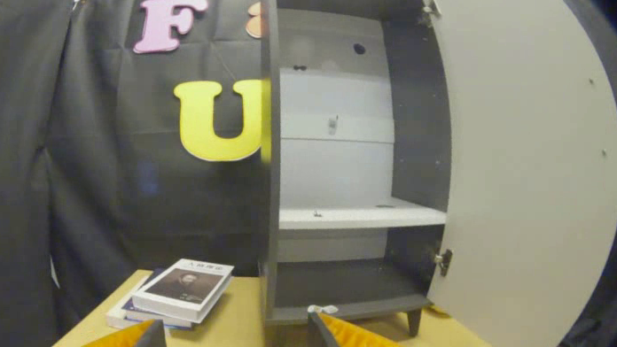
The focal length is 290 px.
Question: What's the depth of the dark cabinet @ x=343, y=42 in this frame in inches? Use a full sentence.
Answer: The estimated depth of the dark cabinet @ x=343, y=42 from the camera is 32 in.

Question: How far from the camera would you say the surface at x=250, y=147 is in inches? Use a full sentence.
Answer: Relative to the camera, the surface at x=250, y=147 sits at a depth of 37 in.

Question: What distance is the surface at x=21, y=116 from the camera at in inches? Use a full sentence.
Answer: From where the picture was taken, the surface at x=21, y=116 is about 23 in away.

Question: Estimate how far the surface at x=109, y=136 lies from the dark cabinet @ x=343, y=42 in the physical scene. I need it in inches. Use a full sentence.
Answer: The surface at x=109, y=136 lies at a distance from the dark cabinet @ x=343, y=42 of about 35 in.

